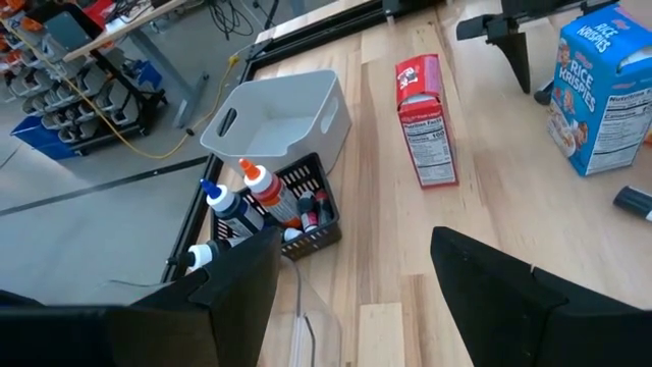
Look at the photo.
If the robot picked up the red box at (420, 90), which horizontal direction would it need to carry it to reach the blue box at (601, 105)? Format: JSON
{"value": "right"}
Would the robot find the orange-labelled bottle narrow enough for its fingers, which open to 1.7 cm? Format: JSON
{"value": false}
If the robot picked up the orange-labelled bottle, which way would it have to carry it in the image to reach the red box at (420, 90), down or up? Format: JSON
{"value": "up"}
which direction does the blue box at (601, 105) need to be dragged to reach the orange-labelled bottle, right or left? Format: JSON
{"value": "left"}
